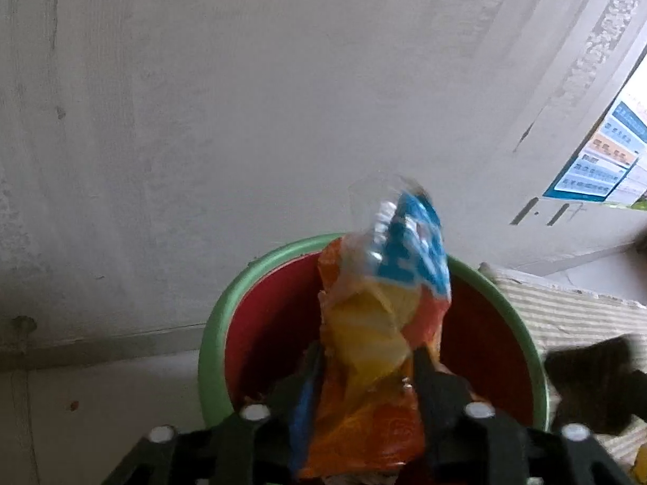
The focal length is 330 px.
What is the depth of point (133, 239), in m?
0.333
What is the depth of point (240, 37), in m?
0.208
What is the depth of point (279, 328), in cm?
28.4
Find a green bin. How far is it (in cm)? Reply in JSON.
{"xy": [213, 338], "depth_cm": 15.7}
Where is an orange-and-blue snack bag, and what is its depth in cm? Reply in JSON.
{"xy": [373, 354], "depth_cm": 10.4}
